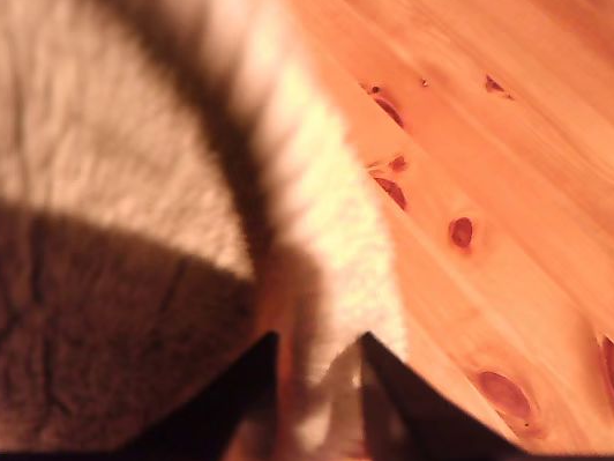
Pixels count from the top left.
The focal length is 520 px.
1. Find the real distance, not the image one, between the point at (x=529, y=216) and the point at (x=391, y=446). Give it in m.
Looks like 0.319 metres.
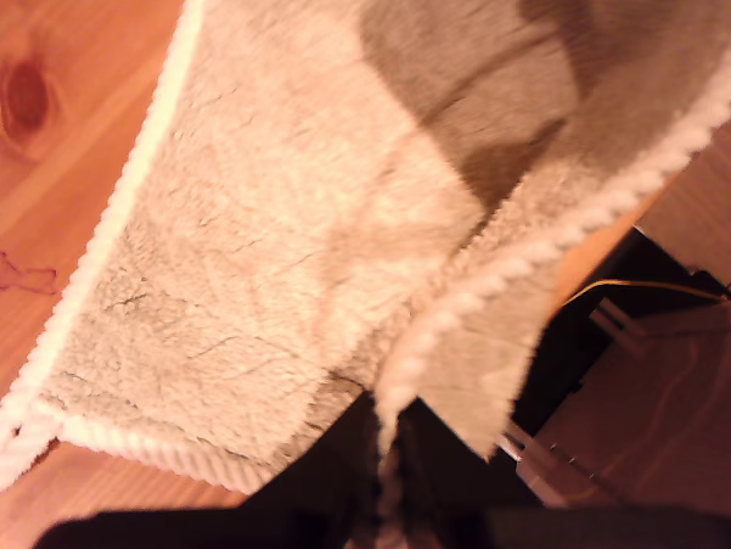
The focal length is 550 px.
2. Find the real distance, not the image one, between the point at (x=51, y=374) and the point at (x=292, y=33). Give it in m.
Looks like 0.157 metres.
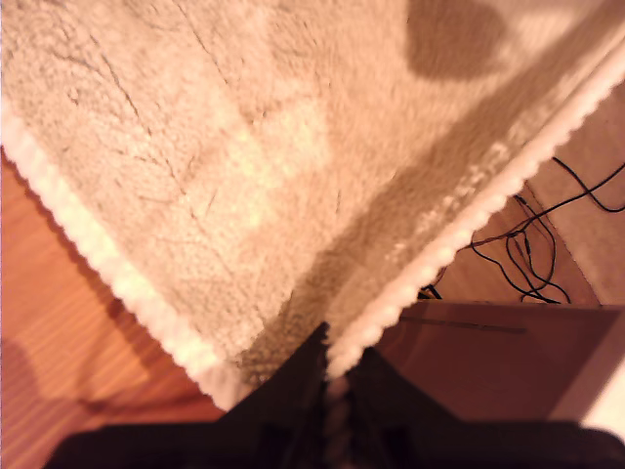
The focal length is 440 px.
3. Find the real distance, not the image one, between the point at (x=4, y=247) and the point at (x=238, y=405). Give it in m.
Looks like 0.111 metres.
